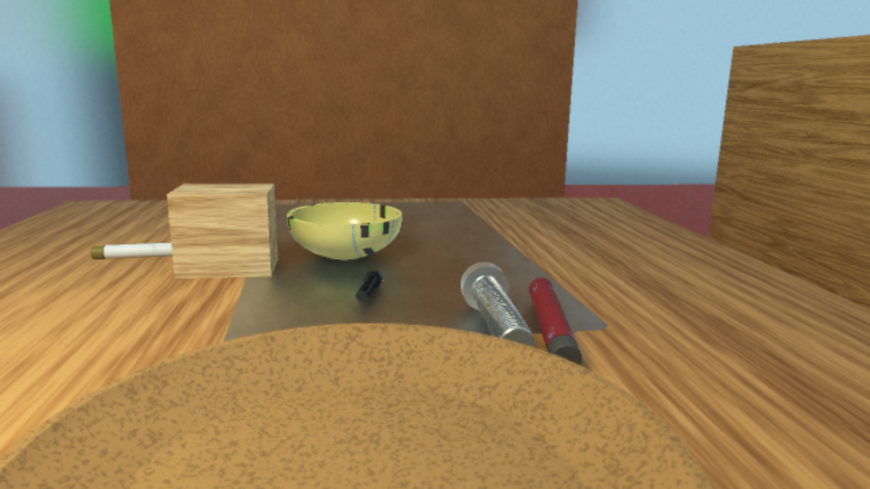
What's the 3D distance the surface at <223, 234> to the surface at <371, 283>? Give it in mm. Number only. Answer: 122
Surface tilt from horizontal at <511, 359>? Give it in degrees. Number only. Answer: 37
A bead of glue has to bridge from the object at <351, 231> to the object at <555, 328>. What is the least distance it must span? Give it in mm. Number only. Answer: 129
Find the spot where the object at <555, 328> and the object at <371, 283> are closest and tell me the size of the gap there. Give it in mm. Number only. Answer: 106
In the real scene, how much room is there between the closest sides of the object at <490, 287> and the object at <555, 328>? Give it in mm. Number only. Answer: 9
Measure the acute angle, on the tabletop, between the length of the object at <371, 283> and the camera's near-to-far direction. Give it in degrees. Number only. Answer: 7
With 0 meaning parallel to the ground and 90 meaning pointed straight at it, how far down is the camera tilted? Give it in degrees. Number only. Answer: 15
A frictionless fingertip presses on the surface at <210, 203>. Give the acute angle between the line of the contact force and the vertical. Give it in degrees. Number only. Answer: 90
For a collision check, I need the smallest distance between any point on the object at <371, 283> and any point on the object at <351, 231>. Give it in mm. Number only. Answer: 43
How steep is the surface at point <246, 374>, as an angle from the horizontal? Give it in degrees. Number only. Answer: 31
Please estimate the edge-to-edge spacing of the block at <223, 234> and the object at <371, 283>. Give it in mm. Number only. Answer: 76
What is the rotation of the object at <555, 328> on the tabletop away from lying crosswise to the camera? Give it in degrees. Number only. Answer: 87
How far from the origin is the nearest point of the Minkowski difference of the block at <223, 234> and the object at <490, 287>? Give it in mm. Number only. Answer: 154
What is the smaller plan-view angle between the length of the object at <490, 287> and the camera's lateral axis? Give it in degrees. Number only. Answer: 84
